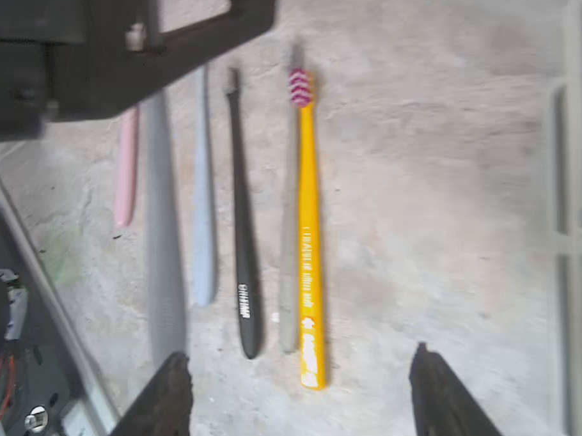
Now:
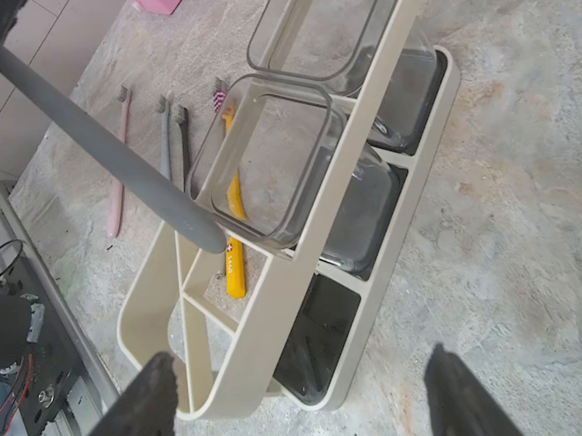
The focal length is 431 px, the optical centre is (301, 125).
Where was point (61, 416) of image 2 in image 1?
out of view
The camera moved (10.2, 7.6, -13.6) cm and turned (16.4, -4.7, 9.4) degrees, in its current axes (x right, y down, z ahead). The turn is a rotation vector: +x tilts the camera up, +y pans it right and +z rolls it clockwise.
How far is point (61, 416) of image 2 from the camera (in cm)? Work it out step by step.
Same point in image 1: out of view, so can't triangulate
Depth ≈ 37.8 cm
